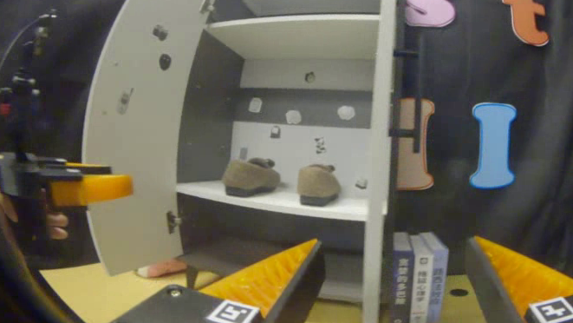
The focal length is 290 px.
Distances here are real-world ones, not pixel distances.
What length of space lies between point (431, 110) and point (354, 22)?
1.376 feet

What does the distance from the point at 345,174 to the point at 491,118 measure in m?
0.511

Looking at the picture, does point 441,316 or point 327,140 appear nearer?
point 441,316

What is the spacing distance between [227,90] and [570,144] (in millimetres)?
1185

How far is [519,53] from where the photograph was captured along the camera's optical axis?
0.623 m

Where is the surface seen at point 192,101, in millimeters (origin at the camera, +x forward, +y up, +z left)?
(692, 163, 259)

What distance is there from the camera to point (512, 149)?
0.674 meters

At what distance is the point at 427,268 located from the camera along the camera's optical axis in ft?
1.536

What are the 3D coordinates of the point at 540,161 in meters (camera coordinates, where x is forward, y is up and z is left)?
(0.628, -0.031, -0.815)

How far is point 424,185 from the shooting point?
30.68 inches

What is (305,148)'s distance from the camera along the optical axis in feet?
2.715

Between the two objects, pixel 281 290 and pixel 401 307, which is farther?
pixel 401 307

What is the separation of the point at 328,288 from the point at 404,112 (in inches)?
24.06

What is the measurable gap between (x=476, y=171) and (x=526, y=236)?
1.197 feet

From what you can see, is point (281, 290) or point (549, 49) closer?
point (281, 290)

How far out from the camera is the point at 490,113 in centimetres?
68.4

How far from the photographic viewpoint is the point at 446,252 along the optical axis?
1.576 feet

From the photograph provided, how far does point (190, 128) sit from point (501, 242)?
104.8 centimetres

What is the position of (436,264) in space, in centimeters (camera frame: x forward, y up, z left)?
(48.0, -25.5, -28.5)

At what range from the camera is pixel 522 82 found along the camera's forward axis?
63.6cm

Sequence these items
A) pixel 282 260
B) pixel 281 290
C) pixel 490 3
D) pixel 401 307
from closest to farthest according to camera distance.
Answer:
pixel 281 290, pixel 282 260, pixel 401 307, pixel 490 3

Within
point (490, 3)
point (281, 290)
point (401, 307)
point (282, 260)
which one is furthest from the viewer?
point (490, 3)

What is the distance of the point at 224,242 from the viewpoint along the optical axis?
78.4 cm
